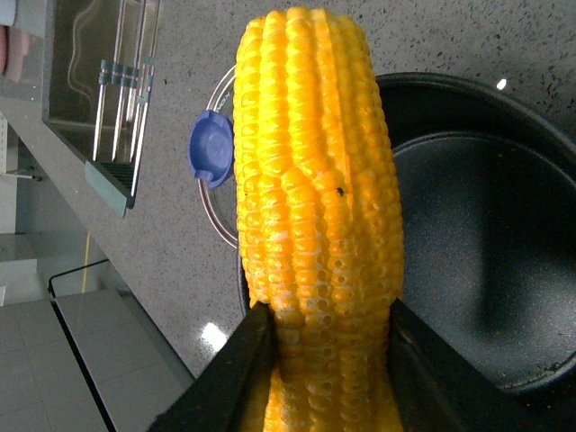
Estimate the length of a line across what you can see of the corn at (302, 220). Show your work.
Actual size ≈ 4.3 cm
Edges: (238, 224), (400, 216)
Size in pixels = √((400 − 238)² + (224 − 216)²) = 162 px
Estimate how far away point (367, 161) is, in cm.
9.0
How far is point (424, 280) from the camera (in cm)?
20.4
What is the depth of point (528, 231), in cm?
16.6
